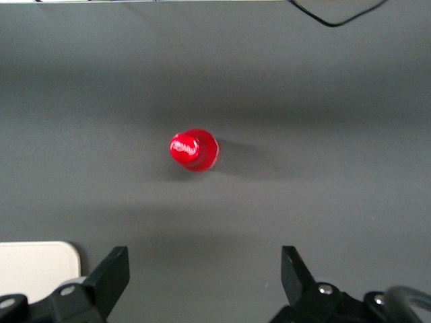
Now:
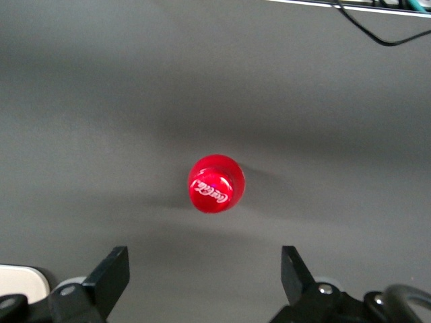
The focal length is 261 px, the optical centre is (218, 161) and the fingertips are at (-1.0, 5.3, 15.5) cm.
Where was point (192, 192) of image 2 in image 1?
[172, 151]
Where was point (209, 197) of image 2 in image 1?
[183, 152]
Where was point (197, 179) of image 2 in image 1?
[174, 140]
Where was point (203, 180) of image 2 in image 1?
[177, 140]
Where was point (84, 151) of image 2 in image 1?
[93, 144]
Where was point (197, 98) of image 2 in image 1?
[180, 89]
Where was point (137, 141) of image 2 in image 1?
[135, 130]
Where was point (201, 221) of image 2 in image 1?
[195, 194]
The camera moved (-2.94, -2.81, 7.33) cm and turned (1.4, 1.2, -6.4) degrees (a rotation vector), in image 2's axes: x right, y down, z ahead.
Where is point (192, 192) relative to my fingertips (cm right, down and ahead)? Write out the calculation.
Same point in image 1: (172, 151)
Lens distortion: small
Without the rotation = (172, 151) rotated by (-1.4, -1.2, 6.4) degrees = (167, 152)
Shift in y = 152 - 192 = -40 px
Pixels from centre = 152 - 161 = -9 px
Depth = (focal length · move down - pixels from centre · move ahead) / shift = (261 · (-2.81) - (-9) · 7.33) / (-40) = (-733.41 - (-65.97)) / (-40) = -667.44 / (-40) = 16.7 cm
Right of the camera = (x - centre x) · depth / focal length = (192 - 218) · 16.7 / 261 = -1.7 cm
Down from the camera = (y - centre y) · depth / focal length = (192 - 161) · 16.7 / 261 = 2.0 cm
From the fingertips = (right, down, depth) - fingertips = (-1.7, 2.0, 16.7) - (-1.0, 5.3, 15.5) = (-0.7, -3.3, 1.2) cm
Would closing now pinch that exact spot? no
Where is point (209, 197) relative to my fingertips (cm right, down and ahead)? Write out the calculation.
Same point in image 1: (183, 152)
Lens distortion: small
Without the rotation = (183, 152) rotated by (-1.4, -1.2, 6.4) degrees = (178, 154)
Shift in y = 154 - 197 = -43 px
Pixels from centre = 154 - 161 = -7 px
Depth = (focal length · move down - pixels from centre · move ahead) / shift = (261 · (-2.81) - (-7) · 7.33) / (-43) = (-733.41 - (-51.31)) / (-43) = -682.1 / (-43) = 15.9 cm
Right of the camera = (x - centre x) · depth / focal length = (209 - 218) · 15.9 / 261 = -0.5 cm
Down from the camera = (y - centre y) · depth / focal length = (197 - 161) · 15.9 / 261 = 2.2 cm
From the fingertips = (right, down, depth) - fingertips = (-0.5, 2.2, 15.9) - (-1.0, 5.3, 15.5) = (0.5, -3.1, 0.4) cm
Would closing now pinch that exact spot? no
